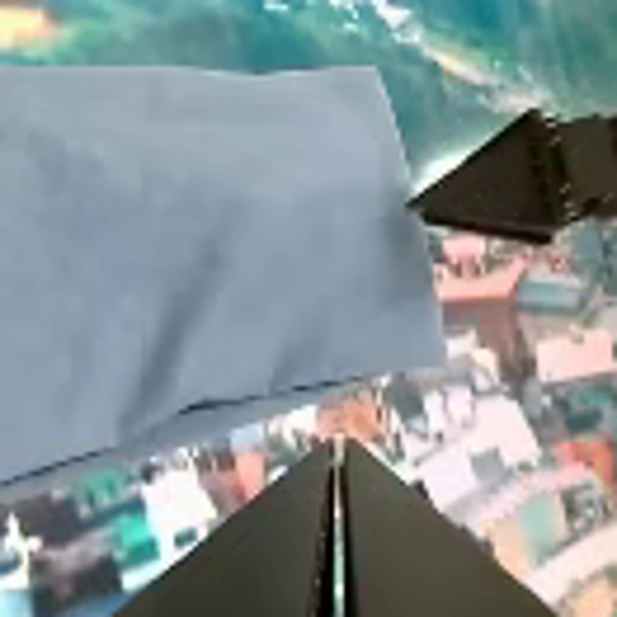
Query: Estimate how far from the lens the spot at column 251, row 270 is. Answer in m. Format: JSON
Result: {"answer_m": 0.584}
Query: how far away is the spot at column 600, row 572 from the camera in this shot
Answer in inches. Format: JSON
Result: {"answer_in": 29.0}
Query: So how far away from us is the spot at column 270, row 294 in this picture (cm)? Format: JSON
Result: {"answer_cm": 59.2}
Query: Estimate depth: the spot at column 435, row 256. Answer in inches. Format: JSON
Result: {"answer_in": 27.4}
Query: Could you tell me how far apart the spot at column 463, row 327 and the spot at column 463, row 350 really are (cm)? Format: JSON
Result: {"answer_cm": 1.5}
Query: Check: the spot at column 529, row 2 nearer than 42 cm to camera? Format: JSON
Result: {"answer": false}
